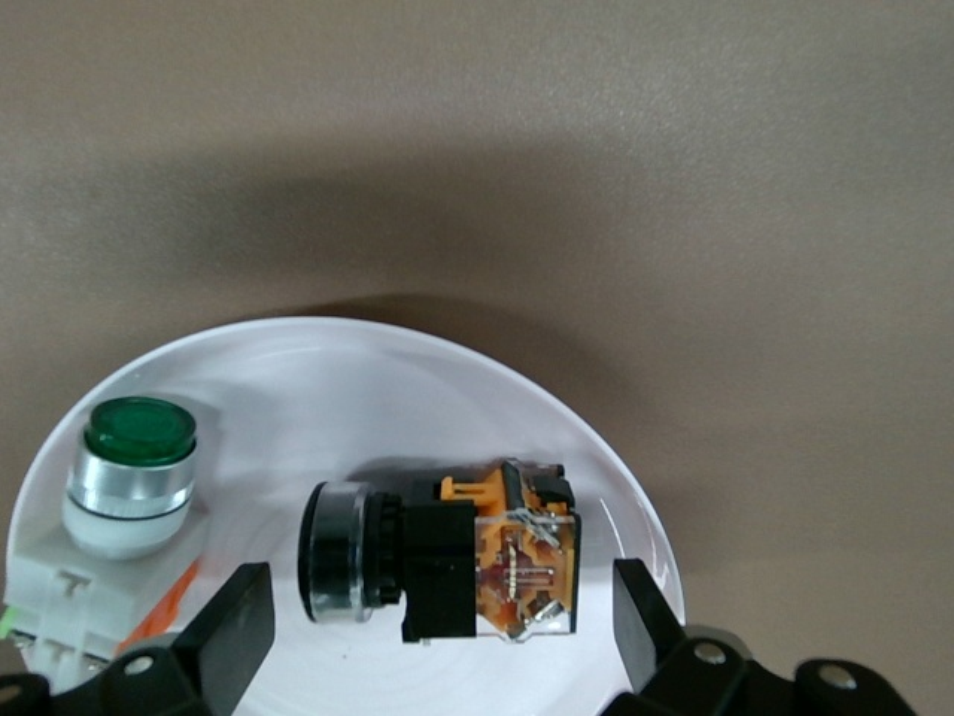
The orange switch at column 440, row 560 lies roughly 2.5 centimetres from the fingertips.
